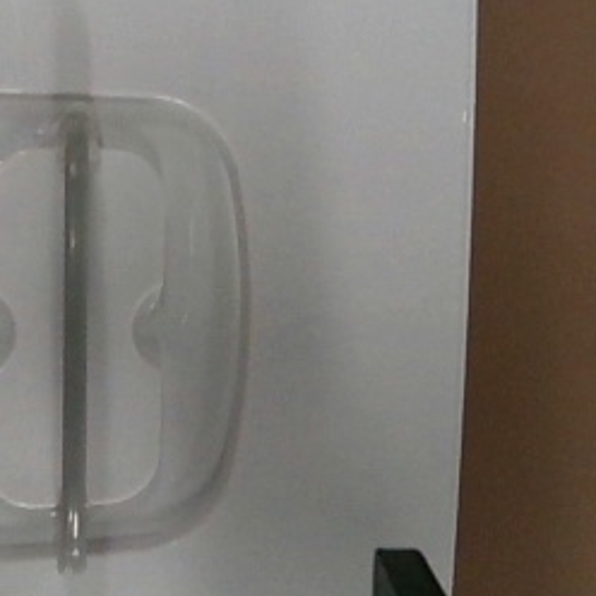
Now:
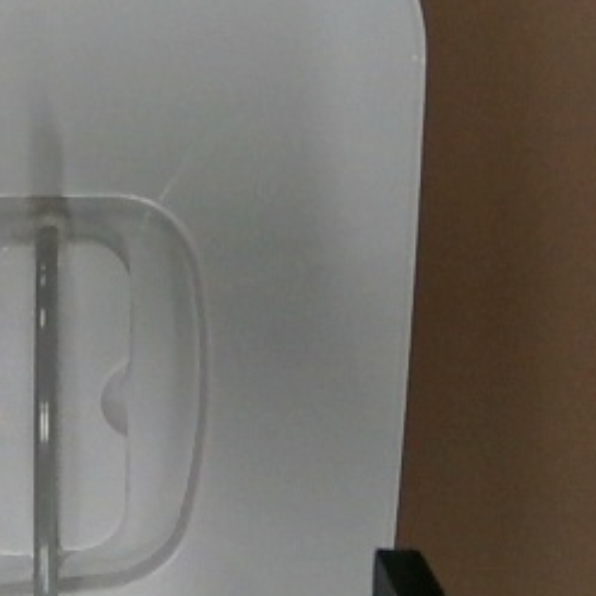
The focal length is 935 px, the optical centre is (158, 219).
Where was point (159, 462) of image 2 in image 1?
[197, 404]
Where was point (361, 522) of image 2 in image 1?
[421, 479]
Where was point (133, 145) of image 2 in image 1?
[167, 42]
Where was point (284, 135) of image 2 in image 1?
[330, 38]
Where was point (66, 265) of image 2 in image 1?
[94, 173]
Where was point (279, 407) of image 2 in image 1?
[329, 344]
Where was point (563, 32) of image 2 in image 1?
out of view
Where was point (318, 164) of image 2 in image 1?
[367, 71]
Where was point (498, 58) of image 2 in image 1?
out of view
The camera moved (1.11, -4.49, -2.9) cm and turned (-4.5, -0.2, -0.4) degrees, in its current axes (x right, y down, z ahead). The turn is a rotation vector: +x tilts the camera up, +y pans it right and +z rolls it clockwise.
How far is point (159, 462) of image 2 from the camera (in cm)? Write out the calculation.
Match in image 1: (197, 404)
Lens distortion: small
Without the rotation = (197, 404) rotated by (4.5, 0.2, 0.4) degrees = (199, 329)
Parallax in y = 329 - 462 = -133 px
Pixels from centre = 329 - 219 = 110 px
Depth = (focal length * move down - pixels from centre * move ahead) / parallax = (935 * (-4.49) - 110 * (-2.9)) / (-133) = (-4198.15 - (-319)) / (-133) = -3879.15 / (-133) = 29.2 cm
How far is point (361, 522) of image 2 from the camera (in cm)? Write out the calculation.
Match in image 1: (421, 479)
Lens distortion: small
Without the rotation = (421, 479) rotated by (4.5, 0.2, 0.4) degrees = (418, 403)
Parallax in y = 403 - 522 = -119 px
Pixels from centre = 403 - 219 = 184 px
Depth = (focal length * move down - pixels from centre * move ahead) / parallax = (935 * (-4.49) - 184 * (-2.9)) / (-119) = (-4198.15 - (-533.6)) / (-119) = -3664.55 / (-119) = 30.8 cm
